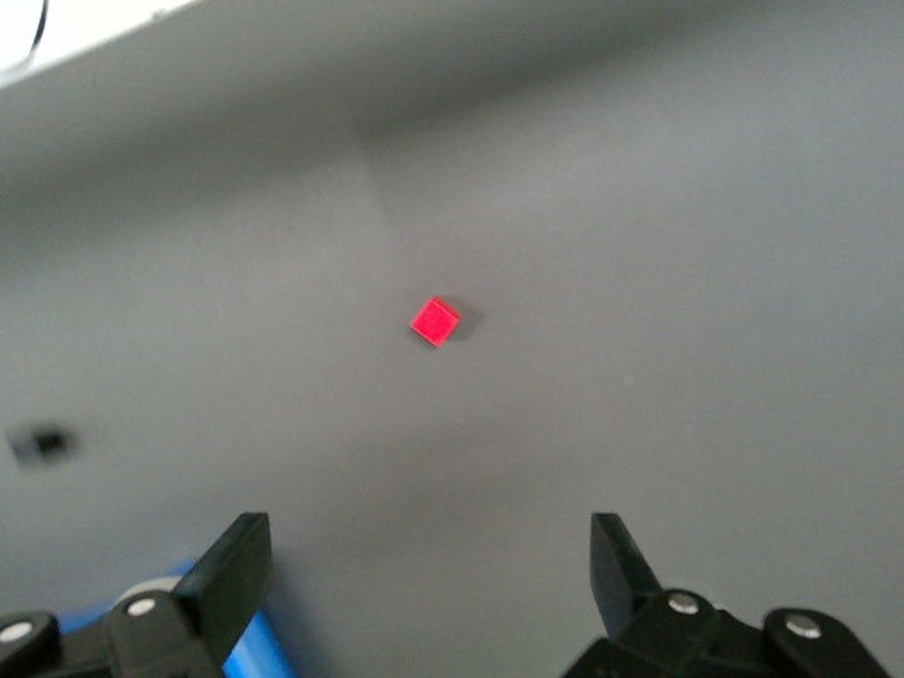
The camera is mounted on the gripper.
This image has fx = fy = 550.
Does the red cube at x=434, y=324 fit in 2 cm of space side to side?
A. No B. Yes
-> A
